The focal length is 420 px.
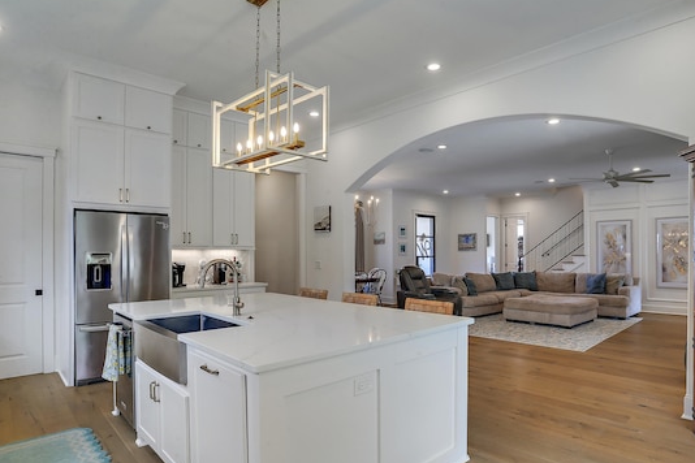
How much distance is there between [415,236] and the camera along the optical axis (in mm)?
11553

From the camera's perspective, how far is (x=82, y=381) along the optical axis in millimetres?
4159

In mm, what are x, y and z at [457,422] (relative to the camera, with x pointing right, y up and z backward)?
(647, -1119, -2380)

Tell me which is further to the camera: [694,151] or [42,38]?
[42,38]

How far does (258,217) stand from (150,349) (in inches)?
177

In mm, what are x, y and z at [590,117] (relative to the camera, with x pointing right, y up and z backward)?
(2041, 954, -3435)

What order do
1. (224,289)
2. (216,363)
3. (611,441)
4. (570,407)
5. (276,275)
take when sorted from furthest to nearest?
(276,275), (224,289), (570,407), (611,441), (216,363)

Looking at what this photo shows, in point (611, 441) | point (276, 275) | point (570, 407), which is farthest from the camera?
point (276, 275)

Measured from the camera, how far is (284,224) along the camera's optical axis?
683 centimetres

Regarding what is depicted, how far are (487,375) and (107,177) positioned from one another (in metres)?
4.33

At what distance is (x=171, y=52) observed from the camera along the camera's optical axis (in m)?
3.92

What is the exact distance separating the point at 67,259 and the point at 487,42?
4.40 metres

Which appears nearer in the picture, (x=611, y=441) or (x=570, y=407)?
(x=611, y=441)

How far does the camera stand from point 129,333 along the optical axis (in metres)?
2.93

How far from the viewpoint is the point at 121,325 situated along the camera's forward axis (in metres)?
3.02

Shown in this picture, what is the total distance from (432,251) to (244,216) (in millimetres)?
7616

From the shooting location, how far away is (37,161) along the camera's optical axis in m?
4.68

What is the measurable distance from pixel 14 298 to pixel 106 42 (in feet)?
9.14

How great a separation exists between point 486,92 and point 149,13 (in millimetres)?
3008

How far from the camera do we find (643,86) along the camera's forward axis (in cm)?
312

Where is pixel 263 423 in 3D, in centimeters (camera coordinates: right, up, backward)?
(-31, -72, -157)

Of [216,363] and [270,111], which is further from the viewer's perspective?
[270,111]

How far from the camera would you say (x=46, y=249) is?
15.4 ft
